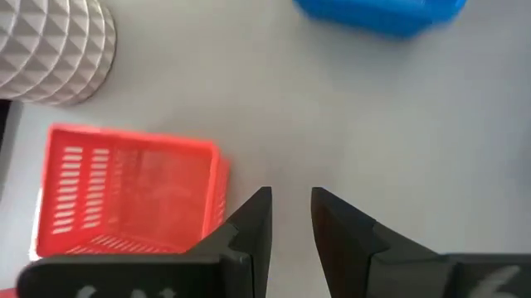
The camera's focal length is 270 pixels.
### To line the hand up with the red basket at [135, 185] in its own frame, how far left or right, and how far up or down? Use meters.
It's 0.144 meters left and 0.068 meters down in the gripper's frame.

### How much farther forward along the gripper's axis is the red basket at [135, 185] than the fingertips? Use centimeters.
Roughly 14.5 centimeters ahead of the tips.

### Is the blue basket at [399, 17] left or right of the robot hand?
Right, as far as I can tell.

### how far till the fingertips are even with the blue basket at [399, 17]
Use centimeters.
Around 9.6 centimeters forward.

